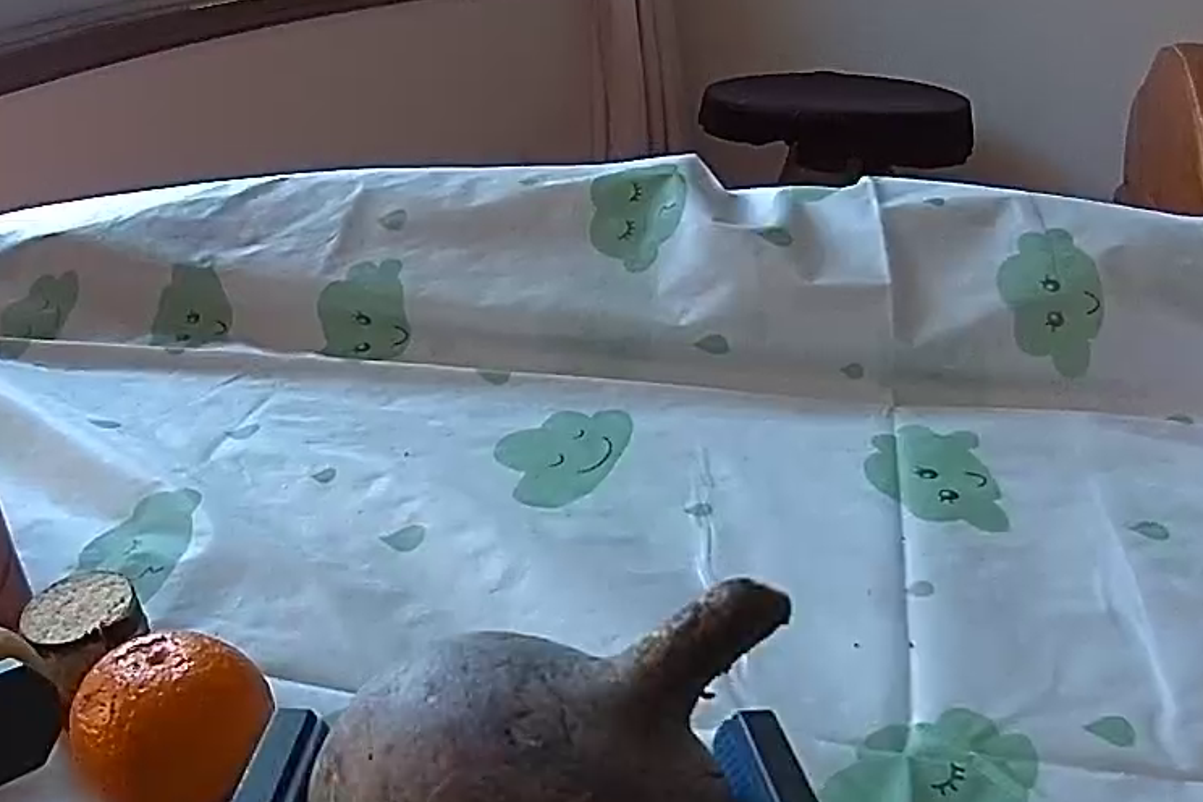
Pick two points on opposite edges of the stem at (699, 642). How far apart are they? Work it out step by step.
True size ≈ 1.7 cm
Opposite edges: (638, 699), (763, 584)
Size in pixels = sqrt((763 - 638)^2 + (699 - 584)^2) = 170 px
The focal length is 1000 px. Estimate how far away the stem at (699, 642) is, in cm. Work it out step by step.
Distance = focal length * true size / size in pixels = 1000 * 1.7 / 170 = 10.0 cm
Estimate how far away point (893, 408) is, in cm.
34.7
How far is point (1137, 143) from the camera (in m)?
1.473
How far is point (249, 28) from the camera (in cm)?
150.1
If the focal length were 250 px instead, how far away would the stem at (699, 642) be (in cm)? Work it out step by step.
Distance = focal length * true size / size in pixels = 250 * 1.7 / 170 = 2.5 cm
